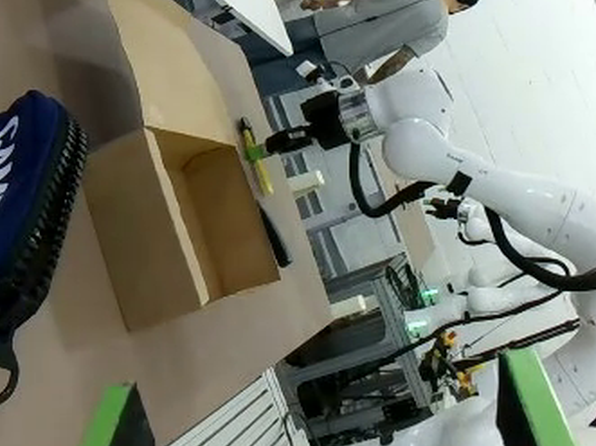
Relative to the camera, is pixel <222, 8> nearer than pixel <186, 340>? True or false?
False
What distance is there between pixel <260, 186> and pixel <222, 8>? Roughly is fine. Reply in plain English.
Straight line: 19 inches.
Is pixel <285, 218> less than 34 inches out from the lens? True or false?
False
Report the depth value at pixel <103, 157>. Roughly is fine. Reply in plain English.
Maybe 24 inches.
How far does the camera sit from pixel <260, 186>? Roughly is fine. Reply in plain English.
That's 44 inches.
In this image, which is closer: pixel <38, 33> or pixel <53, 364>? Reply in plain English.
Pixel <53, 364> sits closer.
